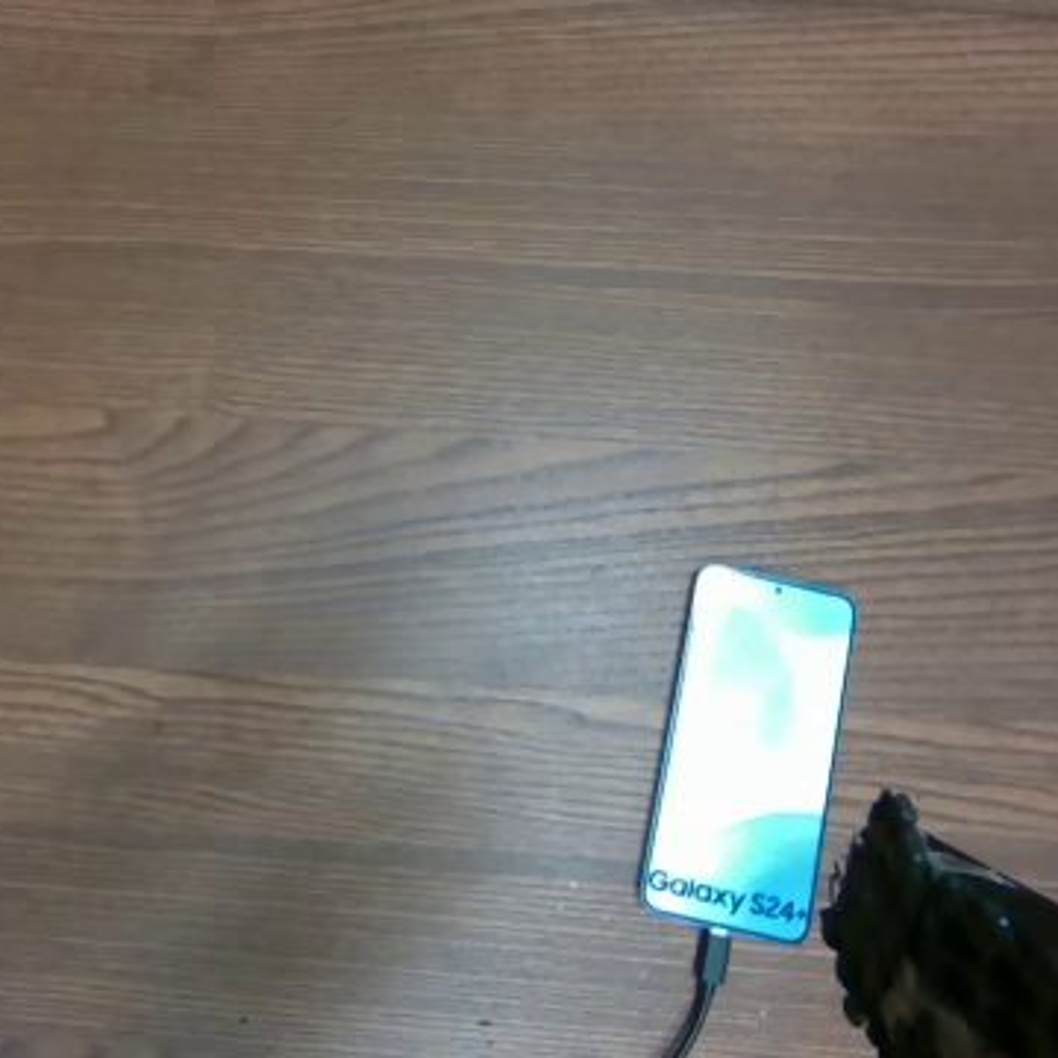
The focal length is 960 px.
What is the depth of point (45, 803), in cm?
43.0
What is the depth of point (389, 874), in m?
0.426
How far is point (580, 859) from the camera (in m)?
0.428
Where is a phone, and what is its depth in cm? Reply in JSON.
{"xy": [745, 774], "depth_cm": 42.9}
